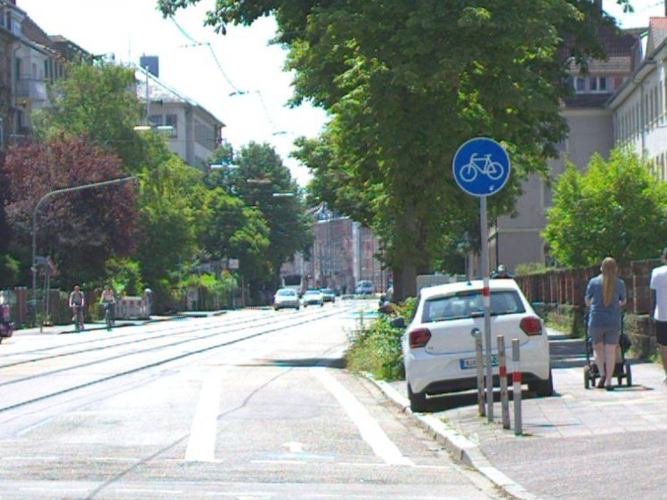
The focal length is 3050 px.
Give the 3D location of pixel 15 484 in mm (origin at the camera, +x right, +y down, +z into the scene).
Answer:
(-2373, 1740, 22831)

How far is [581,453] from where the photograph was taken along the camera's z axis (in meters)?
26.6

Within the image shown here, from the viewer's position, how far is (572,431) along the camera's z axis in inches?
1130

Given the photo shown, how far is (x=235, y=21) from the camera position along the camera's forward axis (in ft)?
217

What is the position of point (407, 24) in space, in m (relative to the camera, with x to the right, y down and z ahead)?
(1.26, -3.81, 52.00)

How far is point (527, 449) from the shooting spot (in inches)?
1068

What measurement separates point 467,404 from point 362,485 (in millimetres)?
12826

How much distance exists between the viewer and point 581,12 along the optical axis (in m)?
58.4

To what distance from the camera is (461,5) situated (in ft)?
167

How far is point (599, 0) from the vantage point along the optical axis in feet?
207

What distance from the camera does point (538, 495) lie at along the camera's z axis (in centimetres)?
2283

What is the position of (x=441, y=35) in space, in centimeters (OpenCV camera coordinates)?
(180, -357, 5114)

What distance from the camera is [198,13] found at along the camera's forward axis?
217 feet
